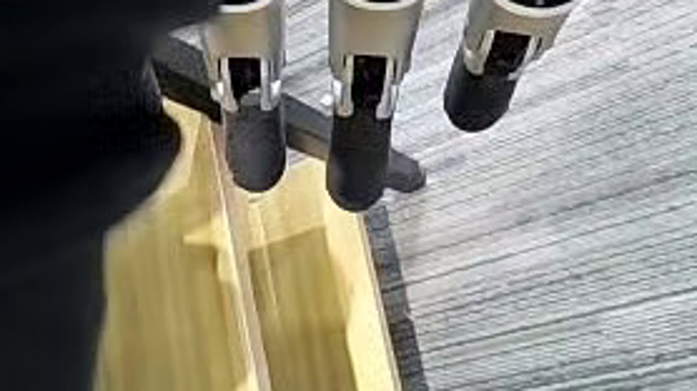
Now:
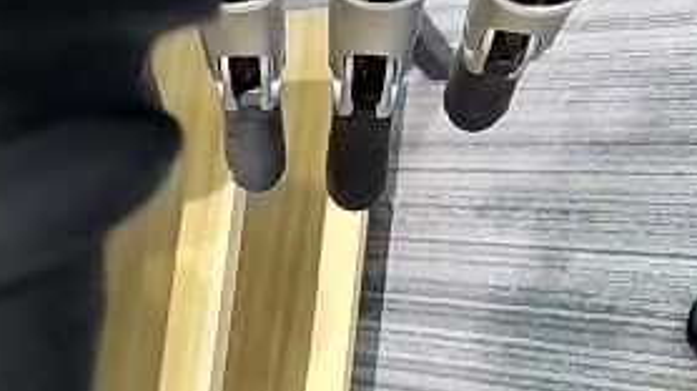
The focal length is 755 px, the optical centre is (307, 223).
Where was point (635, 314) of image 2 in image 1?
[685, 355]
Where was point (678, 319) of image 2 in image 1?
out of view
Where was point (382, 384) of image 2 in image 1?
out of view
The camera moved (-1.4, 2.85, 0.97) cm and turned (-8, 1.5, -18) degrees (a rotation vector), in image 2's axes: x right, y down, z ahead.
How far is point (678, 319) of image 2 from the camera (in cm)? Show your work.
Match in image 1: out of view, so can't triangulate
Depth ≈ 53.4 cm
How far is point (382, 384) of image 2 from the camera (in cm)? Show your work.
Match in image 1: out of view, so can't triangulate
Depth ≈ 63.0 cm
